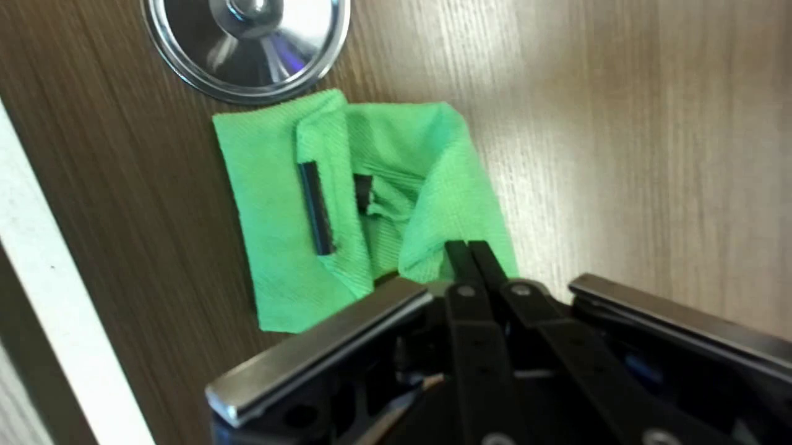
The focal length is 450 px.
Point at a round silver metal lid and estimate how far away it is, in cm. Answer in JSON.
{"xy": [247, 46], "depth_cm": 23.0}
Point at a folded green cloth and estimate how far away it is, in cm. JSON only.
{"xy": [339, 204], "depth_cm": 23.2}
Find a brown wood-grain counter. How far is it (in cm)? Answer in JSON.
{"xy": [619, 154], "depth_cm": 27.3}
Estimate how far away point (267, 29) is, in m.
0.23
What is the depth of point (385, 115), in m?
0.23
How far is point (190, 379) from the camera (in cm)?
27.1
